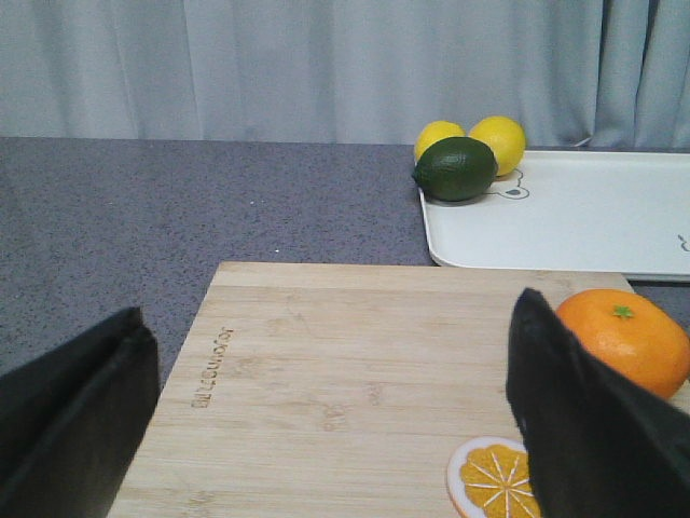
the spot at pixel column 592, row 58 camera range: 25.5in
the spot at pixel column 539, row 451 camera range: 3.6in
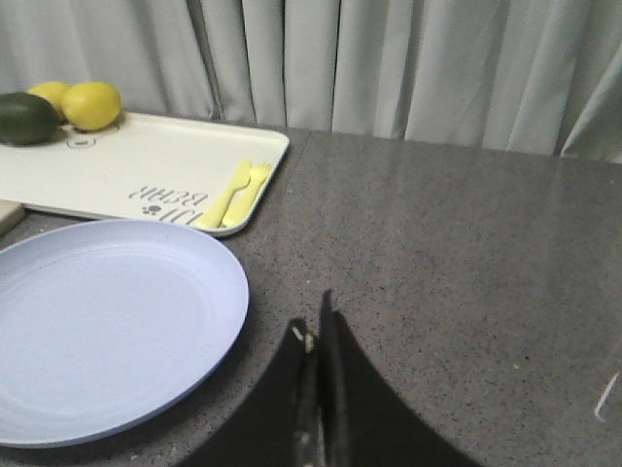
the spot at pixel column 541, row 207 camera range: 22.7in
the spot at pixel column 401, row 368 camera range: 14.3in
